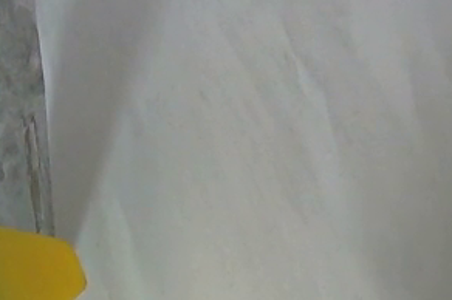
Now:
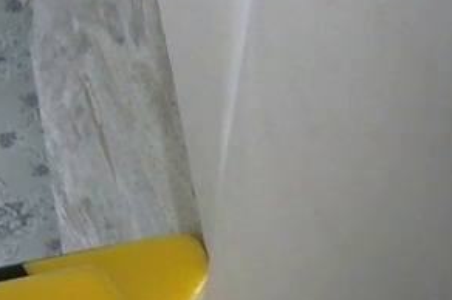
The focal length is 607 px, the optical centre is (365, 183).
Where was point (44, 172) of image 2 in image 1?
out of view
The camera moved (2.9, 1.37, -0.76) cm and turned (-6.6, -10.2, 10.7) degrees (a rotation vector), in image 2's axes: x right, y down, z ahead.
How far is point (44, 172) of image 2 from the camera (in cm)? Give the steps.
Same point in image 1: out of view, so can't triangulate
Estimated depth ≈ 43.2 cm
